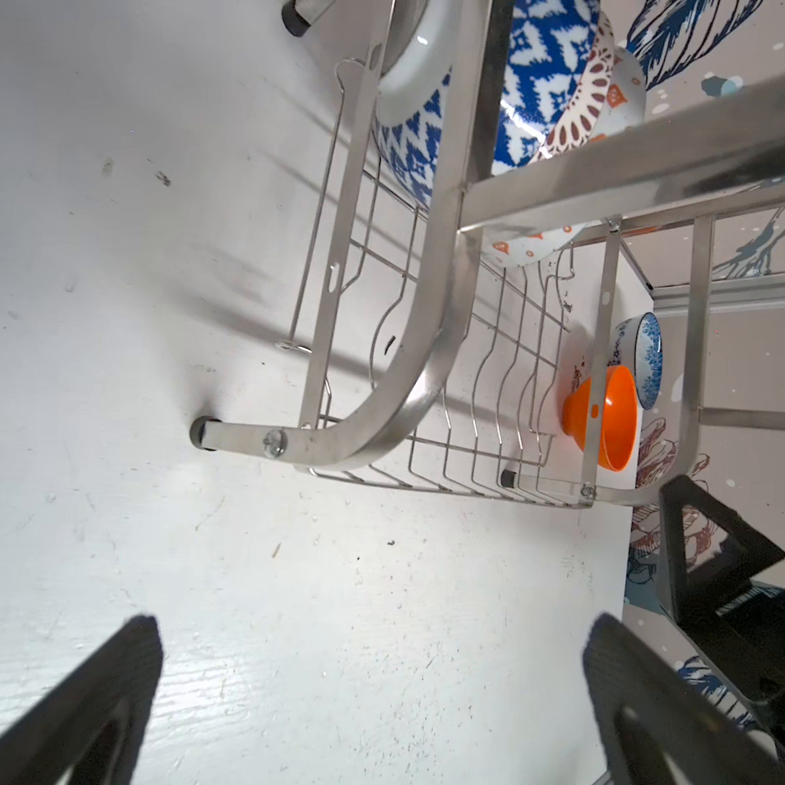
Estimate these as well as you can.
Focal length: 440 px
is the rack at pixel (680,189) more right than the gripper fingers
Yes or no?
yes
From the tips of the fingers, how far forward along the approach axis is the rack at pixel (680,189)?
3.5 centimeters
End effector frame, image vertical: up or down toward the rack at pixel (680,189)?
up
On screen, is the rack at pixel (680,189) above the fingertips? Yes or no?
yes
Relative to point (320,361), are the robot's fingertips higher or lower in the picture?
lower
